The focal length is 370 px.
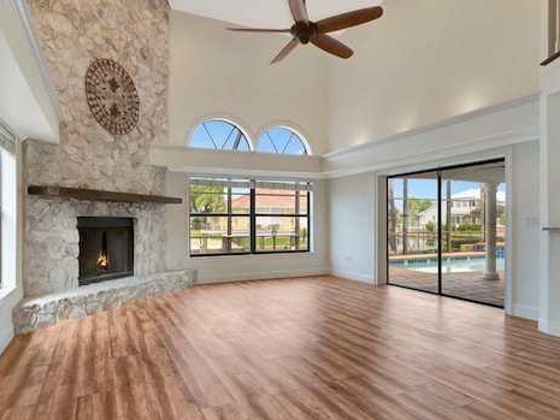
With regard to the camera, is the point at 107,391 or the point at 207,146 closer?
the point at 107,391

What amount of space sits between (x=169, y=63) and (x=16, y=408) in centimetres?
624

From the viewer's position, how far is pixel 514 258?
485 cm

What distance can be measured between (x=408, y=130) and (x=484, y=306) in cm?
300

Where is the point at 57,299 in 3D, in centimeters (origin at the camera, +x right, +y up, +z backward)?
(-278, -112, -452)

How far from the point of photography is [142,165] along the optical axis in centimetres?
650

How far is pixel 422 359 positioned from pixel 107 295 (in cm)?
424

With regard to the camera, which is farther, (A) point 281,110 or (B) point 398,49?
(A) point 281,110

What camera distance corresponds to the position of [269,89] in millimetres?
8087

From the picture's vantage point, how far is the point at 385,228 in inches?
289

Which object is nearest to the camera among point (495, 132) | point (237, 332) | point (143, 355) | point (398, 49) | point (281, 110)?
point (143, 355)

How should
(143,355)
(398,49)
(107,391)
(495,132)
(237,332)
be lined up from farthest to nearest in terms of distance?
(398,49) > (495,132) > (237,332) > (143,355) > (107,391)

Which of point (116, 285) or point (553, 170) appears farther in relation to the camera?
point (116, 285)

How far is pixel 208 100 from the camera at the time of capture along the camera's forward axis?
295 inches

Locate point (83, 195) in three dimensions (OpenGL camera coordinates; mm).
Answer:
(-2690, 192, -5044)

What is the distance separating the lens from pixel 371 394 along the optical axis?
8.47 feet

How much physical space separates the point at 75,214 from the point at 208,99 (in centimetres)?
350

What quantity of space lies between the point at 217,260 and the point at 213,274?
306 millimetres

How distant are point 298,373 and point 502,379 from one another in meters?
1.60

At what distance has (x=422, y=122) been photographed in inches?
245

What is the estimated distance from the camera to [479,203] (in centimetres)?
614

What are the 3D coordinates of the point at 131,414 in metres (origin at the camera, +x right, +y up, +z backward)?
(-0.96, -1.33, -2.32)

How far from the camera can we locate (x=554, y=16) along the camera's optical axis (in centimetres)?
407
